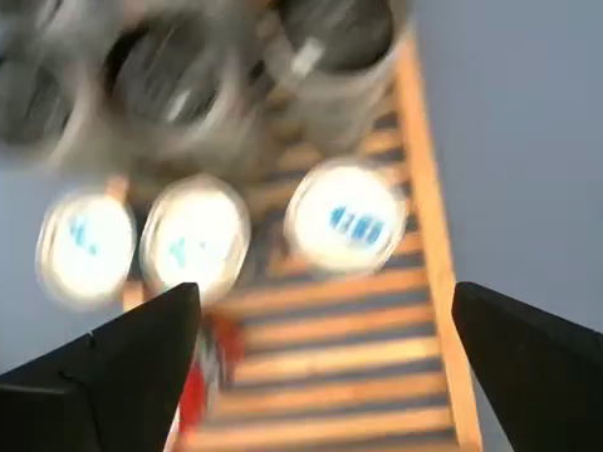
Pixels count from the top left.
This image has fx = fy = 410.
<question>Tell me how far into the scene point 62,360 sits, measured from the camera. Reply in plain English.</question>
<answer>Point 62,360 appears at a camera distance of 63 millimetres.</answer>
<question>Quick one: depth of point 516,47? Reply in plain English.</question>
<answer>In camera coordinates, point 516,47 has a depth of 305 millimetres.</answer>
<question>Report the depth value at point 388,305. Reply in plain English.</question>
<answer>Seen from the camera, point 388,305 lies at a depth of 296 millimetres.</answer>
